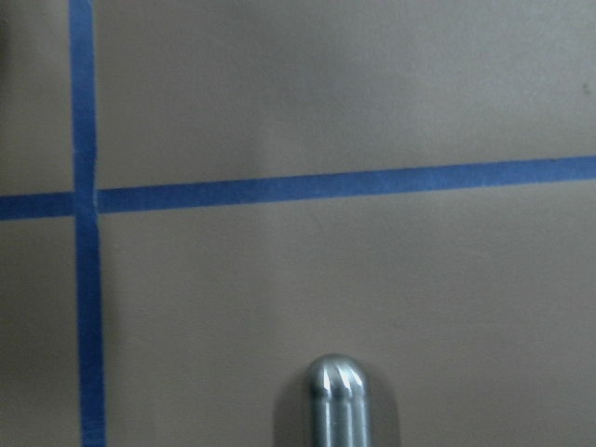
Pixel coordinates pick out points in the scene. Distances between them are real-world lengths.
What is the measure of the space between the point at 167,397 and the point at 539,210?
16.5 centimetres

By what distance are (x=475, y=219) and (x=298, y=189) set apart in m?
0.072

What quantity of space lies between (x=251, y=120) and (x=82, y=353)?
0.114 meters

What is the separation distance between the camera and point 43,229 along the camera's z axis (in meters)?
0.173

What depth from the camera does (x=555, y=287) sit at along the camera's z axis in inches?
6.76

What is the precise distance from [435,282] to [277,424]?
83 millimetres

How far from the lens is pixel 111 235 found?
0.173 meters

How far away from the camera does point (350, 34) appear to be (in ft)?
0.585

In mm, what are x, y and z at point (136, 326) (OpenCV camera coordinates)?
(-64, 40, 171)

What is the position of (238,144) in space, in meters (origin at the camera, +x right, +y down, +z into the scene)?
(-0.024, -0.033, 0.176)

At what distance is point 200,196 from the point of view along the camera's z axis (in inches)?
6.85

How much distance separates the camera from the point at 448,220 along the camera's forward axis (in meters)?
0.174

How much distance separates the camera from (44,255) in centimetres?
17.2

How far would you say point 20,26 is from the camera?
7.03 inches

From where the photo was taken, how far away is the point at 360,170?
0.175 m

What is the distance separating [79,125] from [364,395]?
0.154 m

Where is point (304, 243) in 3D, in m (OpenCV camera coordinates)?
(0.002, 0.007, 0.173)

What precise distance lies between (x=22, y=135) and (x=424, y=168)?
164mm
